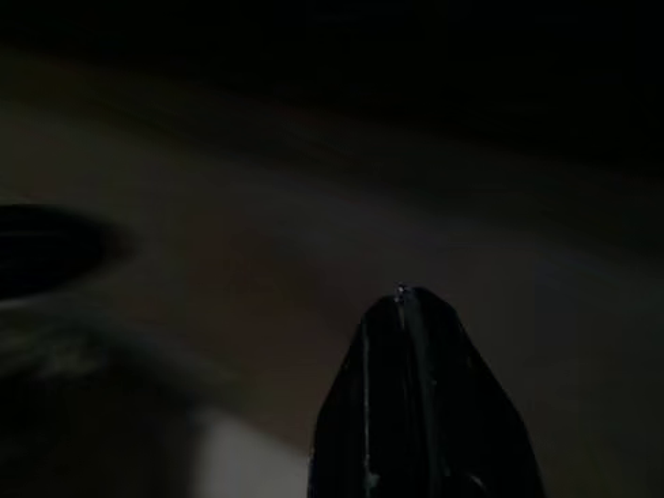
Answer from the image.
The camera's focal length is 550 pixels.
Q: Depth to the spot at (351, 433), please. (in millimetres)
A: 72 mm.
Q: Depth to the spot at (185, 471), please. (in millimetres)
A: 888 mm.
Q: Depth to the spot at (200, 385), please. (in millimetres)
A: 904 mm.
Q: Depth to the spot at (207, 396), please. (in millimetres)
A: 907 mm.
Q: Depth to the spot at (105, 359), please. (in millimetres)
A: 874 mm.
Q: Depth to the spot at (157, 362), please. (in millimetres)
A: 893 mm.
